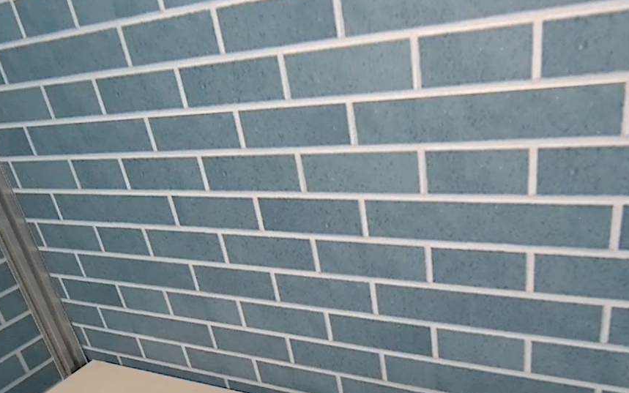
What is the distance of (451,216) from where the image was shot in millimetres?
437

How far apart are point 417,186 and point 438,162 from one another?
1.15 inches

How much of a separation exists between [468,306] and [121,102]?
431mm

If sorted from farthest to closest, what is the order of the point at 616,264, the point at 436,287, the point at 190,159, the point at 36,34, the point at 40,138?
the point at 40,138 → the point at 36,34 → the point at 190,159 → the point at 436,287 → the point at 616,264

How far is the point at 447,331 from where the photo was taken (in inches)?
18.77

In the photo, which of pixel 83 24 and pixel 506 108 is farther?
pixel 83 24

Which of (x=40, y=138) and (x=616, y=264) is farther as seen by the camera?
(x=40, y=138)

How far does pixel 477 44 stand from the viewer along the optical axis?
38.4cm

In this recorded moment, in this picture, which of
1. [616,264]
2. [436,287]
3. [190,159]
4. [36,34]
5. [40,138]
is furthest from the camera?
[40,138]

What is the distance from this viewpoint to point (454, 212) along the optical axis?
43.4cm

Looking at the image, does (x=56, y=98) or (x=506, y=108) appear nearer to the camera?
(x=506, y=108)

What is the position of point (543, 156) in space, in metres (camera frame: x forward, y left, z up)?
(0.380, -0.179, 0.027)

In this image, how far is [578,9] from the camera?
0.342 metres

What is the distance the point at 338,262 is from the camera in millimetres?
519

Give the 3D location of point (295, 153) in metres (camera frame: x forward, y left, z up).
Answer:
(0.504, 0.015, 0.035)

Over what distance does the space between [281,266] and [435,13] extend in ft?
0.954

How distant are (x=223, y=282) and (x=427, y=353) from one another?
263 millimetres

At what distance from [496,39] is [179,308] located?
50.1cm

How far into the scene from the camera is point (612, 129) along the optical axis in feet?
1.147

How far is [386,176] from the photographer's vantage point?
45.9 centimetres

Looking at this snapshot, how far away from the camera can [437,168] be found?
1.414 ft

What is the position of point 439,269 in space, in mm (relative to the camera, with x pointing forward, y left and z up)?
(460, -122, -66)

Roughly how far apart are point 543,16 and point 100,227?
586 millimetres
